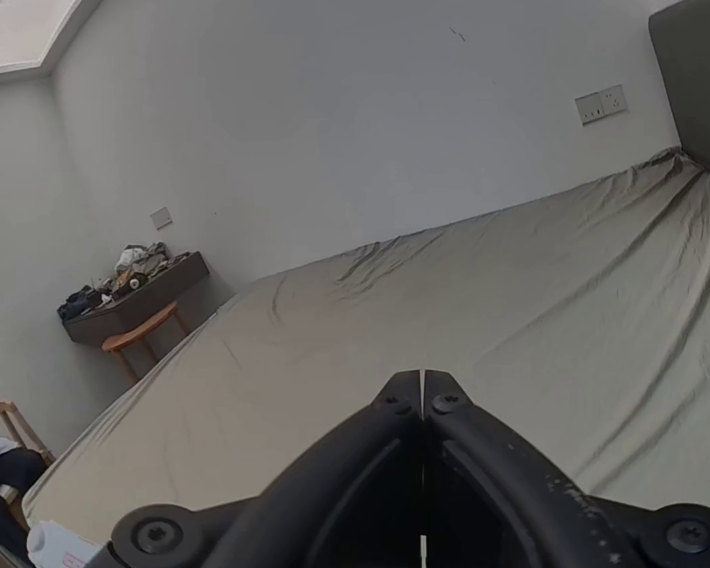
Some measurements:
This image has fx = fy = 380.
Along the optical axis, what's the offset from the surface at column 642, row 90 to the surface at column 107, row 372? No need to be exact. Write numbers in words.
One hundred thirty-one centimetres
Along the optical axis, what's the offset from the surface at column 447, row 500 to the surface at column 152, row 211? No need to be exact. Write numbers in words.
One hundred ninety-six centimetres
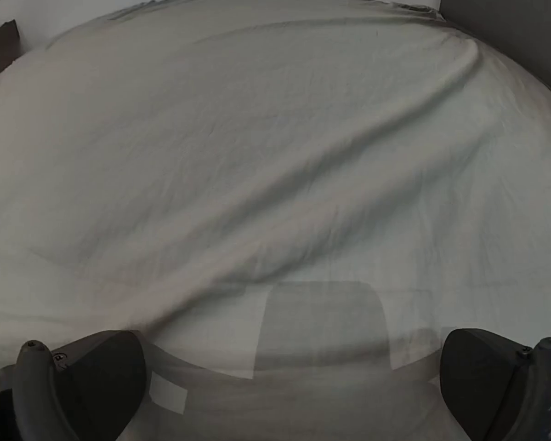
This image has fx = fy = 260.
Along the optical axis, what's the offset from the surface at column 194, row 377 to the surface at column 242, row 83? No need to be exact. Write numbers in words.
Fourteen centimetres
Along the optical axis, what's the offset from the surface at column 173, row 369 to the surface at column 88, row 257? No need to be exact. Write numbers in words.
Four centimetres
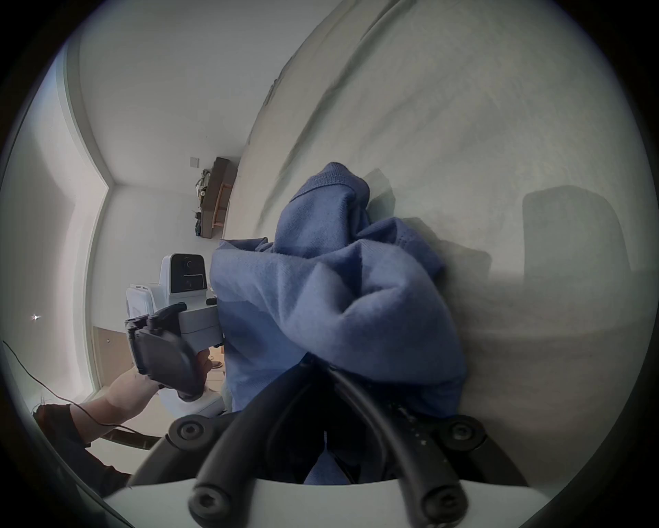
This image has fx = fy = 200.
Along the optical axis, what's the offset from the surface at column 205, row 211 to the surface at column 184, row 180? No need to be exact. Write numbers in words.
Twenty-nine centimetres
